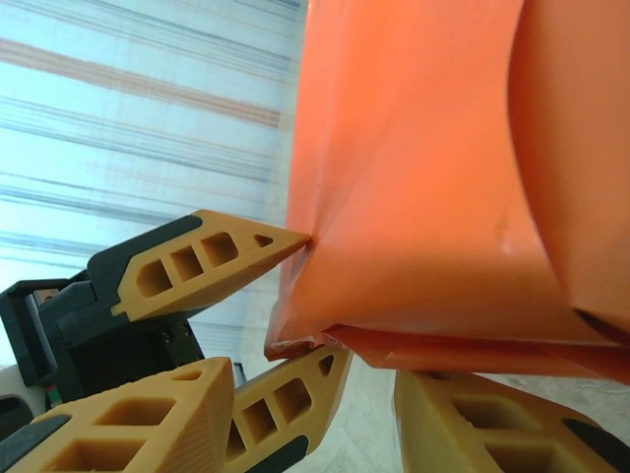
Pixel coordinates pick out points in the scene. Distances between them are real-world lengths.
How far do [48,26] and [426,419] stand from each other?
2.613ft

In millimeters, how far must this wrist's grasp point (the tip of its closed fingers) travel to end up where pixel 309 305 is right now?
19

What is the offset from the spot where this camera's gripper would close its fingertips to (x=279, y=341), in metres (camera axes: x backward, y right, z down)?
(-0.042, -0.012, 0.004)

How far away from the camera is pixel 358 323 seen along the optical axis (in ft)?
0.28

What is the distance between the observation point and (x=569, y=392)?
0.11 metres

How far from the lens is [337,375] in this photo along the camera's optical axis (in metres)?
0.12

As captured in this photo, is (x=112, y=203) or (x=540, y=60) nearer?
(x=540, y=60)

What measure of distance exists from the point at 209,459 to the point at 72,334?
0.07 m

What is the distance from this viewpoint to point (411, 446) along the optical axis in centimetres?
8.1

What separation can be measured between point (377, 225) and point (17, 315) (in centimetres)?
12.4

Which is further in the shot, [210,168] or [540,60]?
[210,168]

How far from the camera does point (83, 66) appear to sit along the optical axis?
638mm

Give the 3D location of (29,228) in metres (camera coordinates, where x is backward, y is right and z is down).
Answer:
(-0.631, -0.466, -0.010)

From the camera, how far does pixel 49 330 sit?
12.2 cm

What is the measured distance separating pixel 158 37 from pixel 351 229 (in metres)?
0.72

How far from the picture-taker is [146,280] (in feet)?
0.42

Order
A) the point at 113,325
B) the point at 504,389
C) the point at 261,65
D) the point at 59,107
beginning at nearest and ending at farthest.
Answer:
1. the point at 504,389
2. the point at 113,325
3. the point at 59,107
4. the point at 261,65

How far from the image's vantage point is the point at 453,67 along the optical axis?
2.47 inches

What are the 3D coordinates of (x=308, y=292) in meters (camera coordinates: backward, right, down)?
(-0.109, -0.001, 0.016)

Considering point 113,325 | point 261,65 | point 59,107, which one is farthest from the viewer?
point 261,65

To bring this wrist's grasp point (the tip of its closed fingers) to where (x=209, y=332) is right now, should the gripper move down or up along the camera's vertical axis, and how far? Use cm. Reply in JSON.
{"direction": "down", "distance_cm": 15.2}

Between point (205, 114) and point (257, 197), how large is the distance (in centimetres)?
17.5

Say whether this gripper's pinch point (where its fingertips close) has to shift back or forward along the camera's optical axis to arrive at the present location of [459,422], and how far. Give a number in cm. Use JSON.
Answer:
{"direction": "back", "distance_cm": 3.0}

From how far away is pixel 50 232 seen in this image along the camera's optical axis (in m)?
0.64

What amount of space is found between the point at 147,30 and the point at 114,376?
700 millimetres

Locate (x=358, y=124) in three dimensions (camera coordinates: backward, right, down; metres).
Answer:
(-0.104, 0.012, -0.029)
